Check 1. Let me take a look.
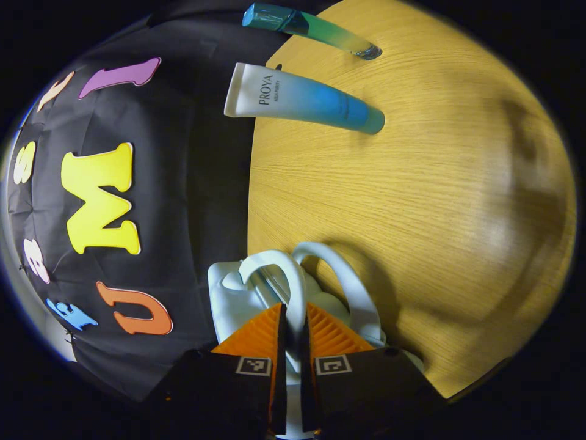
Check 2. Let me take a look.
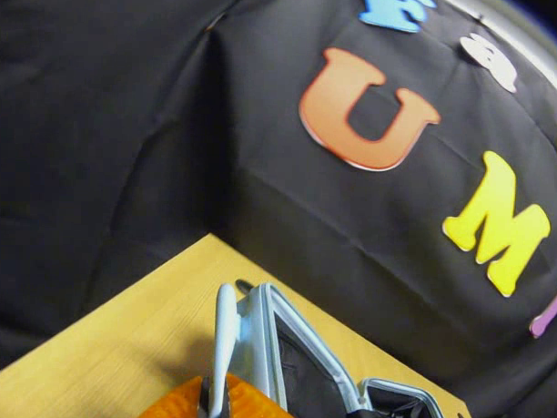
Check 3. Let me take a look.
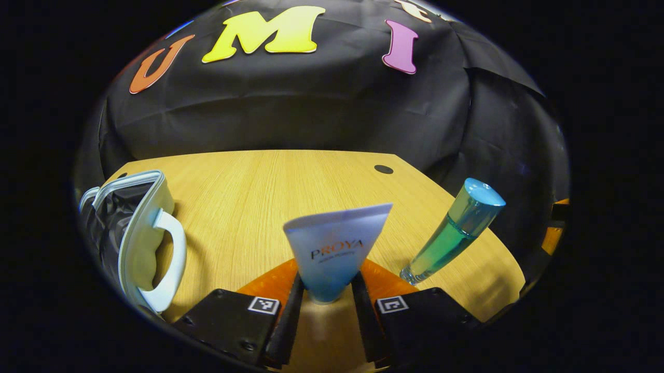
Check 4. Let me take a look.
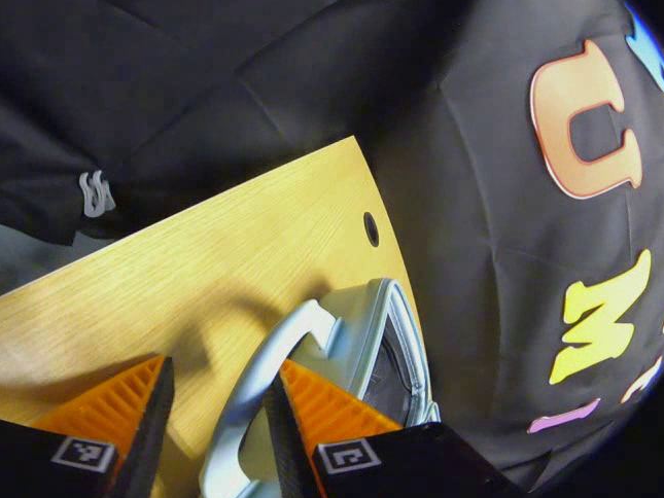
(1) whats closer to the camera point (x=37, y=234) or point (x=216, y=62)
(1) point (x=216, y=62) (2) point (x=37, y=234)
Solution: (1)
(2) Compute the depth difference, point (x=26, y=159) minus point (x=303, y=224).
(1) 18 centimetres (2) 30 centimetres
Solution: (1)
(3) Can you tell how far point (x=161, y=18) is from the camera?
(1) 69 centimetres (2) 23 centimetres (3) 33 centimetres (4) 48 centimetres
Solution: (3)
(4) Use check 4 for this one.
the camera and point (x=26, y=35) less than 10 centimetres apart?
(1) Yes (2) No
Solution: (2)
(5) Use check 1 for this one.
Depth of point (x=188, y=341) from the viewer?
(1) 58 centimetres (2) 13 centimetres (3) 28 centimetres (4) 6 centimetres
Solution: (1)
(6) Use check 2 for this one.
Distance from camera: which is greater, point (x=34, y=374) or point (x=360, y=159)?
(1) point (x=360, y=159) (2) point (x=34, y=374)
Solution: (1)
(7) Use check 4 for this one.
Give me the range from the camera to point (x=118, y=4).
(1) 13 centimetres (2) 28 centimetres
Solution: (2)
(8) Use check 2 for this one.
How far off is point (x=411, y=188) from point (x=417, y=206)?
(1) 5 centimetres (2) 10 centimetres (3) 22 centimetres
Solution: (1)
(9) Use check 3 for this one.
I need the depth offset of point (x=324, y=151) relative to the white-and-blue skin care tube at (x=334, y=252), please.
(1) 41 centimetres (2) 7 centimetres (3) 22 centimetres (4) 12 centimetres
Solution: (1)
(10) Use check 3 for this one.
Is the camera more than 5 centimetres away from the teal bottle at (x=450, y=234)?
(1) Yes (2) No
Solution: (1)
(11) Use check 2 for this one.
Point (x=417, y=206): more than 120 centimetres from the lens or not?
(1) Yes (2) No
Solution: (2)
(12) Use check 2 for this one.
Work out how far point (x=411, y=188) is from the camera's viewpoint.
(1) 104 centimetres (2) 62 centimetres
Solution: (2)
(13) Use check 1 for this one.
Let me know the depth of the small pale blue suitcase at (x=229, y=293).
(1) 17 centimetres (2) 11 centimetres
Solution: (1)
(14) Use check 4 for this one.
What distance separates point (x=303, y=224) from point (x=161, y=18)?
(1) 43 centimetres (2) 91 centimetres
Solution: (1)
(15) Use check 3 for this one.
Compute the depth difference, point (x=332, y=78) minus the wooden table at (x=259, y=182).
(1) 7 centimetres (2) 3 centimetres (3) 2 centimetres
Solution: (1)
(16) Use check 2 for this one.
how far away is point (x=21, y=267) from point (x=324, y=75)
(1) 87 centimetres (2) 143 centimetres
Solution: (1)
